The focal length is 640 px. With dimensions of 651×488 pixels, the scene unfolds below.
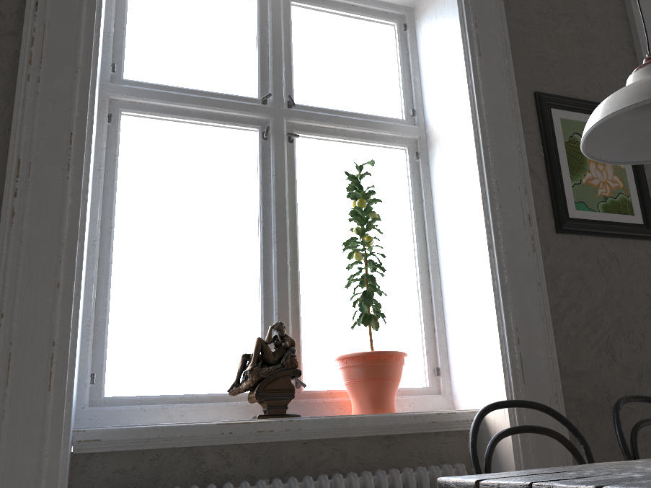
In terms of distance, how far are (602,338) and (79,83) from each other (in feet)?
6.56

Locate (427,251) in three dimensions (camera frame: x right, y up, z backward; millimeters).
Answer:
(430, -33, -2660)

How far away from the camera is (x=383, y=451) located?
7.11 feet

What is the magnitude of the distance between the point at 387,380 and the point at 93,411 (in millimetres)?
954

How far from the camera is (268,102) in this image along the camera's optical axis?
8.64 ft

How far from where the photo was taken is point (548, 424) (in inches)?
83.7

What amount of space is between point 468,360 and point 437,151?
90cm

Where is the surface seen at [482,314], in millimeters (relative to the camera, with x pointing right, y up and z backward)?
(574, -258, -2303)

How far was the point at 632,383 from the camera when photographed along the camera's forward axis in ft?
7.64

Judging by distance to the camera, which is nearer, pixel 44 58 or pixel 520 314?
pixel 44 58

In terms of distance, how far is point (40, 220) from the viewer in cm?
180

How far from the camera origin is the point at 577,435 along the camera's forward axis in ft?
6.27

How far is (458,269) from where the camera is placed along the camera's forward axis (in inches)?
97.6

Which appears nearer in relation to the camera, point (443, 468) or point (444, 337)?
point (443, 468)

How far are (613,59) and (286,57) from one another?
1.48 m

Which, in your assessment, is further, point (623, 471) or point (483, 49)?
point (483, 49)

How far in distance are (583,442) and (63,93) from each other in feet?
6.13

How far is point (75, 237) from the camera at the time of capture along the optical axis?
182 centimetres

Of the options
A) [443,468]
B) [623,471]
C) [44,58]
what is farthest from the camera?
[443,468]

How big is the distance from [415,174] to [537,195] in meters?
0.55

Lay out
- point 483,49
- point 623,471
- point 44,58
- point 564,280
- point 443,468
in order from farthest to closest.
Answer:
point 483,49 > point 564,280 > point 443,468 > point 44,58 > point 623,471

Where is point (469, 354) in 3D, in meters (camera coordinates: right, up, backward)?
(0.54, -0.41, -2.37)

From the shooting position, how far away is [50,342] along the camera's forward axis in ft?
5.62
